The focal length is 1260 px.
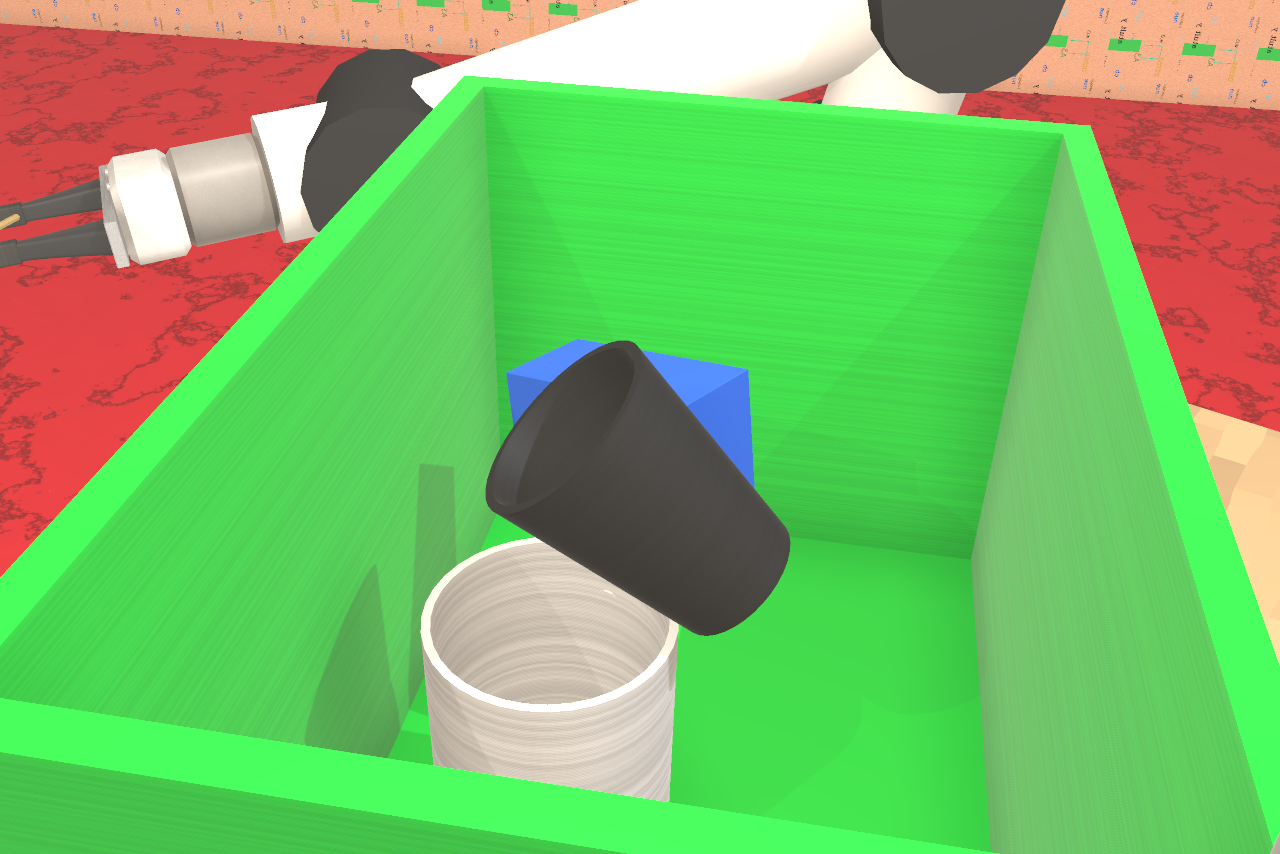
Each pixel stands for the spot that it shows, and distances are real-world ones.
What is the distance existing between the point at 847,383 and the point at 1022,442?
0.307 ft

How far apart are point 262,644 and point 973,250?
0.329 metres

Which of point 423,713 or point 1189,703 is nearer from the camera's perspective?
point 1189,703

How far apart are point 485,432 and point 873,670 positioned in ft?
0.686

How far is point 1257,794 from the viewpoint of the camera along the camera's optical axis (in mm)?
223

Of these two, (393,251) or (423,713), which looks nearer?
(393,251)

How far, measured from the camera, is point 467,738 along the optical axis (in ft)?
1.287

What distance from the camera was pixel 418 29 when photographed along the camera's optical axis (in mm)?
3869

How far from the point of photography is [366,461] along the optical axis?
0.441 meters

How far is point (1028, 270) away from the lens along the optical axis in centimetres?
53.2

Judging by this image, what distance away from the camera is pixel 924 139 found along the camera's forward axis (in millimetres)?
510

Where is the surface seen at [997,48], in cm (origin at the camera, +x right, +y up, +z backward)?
(17.7, 18.7, -62.5)

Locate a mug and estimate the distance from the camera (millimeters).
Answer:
(548, 655), 471 millimeters

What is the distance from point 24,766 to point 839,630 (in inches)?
15.87

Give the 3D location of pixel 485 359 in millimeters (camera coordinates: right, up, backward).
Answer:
(-71, 31, -584)

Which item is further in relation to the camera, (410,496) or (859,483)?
(859,483)

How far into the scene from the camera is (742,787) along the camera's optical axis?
49.7 centimetres

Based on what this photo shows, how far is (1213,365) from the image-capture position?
7.894ft
